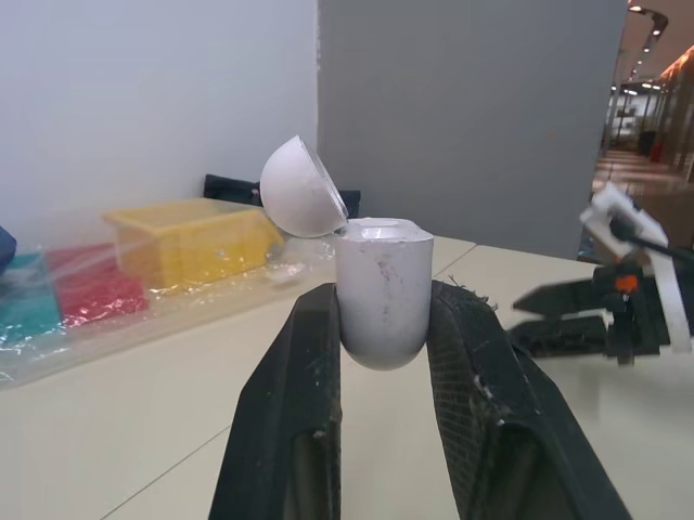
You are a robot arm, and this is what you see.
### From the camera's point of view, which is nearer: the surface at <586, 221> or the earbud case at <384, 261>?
The earbud case at <384, 261>, by the look of it.

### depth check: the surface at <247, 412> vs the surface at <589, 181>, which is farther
The surface at <589, 181>, I'd say.

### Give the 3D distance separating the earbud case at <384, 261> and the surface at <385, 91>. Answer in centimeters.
I get 82.6 centimetres.

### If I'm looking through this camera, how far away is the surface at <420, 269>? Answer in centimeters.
That's 8.4 centimetres.

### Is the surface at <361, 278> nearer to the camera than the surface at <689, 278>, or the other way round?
The closer one is the surface at <361, 278>.

